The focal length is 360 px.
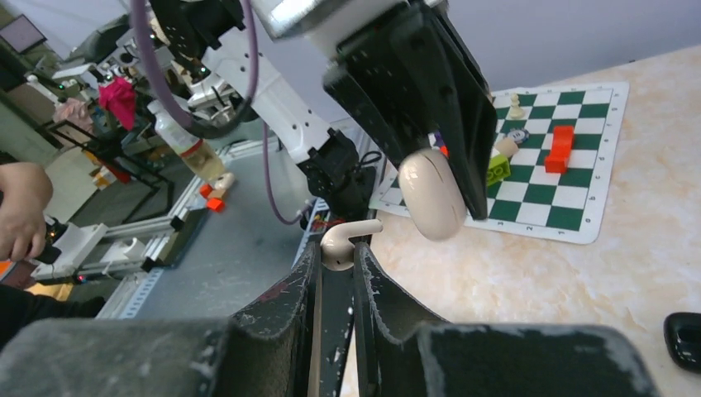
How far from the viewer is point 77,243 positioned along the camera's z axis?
92.5cm

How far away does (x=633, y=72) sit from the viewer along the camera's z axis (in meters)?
0.58

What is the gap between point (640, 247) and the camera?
1.284 feet

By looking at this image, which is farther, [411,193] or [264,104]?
[264,104]

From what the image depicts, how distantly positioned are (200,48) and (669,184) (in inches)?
23.41

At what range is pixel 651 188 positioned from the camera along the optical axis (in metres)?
0.43

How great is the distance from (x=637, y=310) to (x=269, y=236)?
1.827ft

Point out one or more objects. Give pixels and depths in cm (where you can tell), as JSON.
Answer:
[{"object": "case", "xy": [432, 194], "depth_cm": 20.3}, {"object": "whitish earbud", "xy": [345, 241]}]

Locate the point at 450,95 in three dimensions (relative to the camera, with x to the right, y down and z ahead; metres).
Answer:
(0.056, -0.059, 0.200)

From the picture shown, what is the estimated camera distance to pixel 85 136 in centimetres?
291.4

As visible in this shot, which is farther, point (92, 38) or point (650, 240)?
point (92, 38)

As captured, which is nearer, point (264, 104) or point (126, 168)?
point (264, 104)

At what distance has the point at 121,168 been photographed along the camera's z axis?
328.3cm

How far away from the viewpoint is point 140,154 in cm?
346.6

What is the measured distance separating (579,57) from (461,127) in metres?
0.63

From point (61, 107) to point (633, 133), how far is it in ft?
11.63

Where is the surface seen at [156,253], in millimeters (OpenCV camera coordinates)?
(-443, 120, 810)

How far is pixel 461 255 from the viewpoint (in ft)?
1.58
